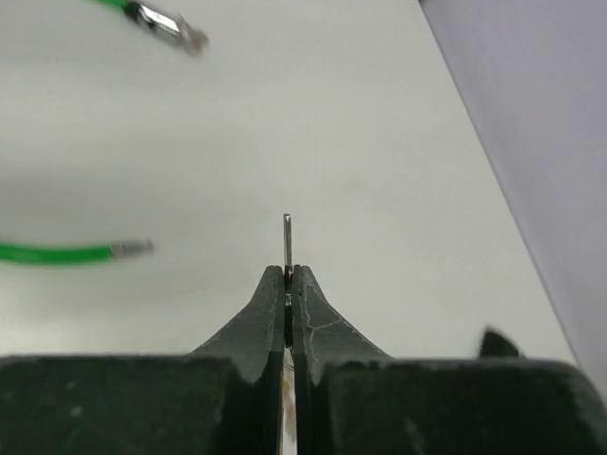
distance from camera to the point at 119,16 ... 44.9 centimetres
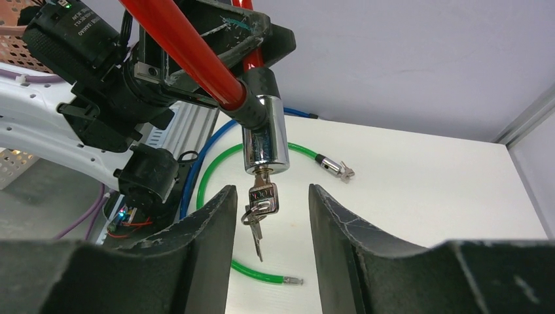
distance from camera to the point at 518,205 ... 58.6 centimetres
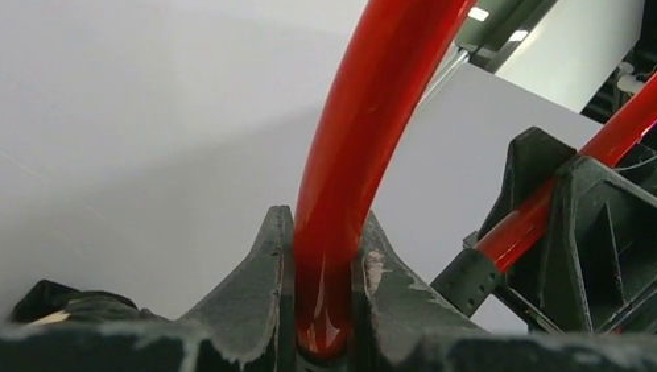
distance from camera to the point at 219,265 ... 105.8 centimetres
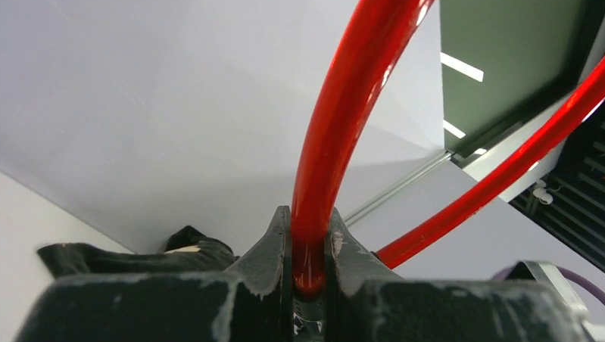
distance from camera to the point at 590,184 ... 201.8 centimetres
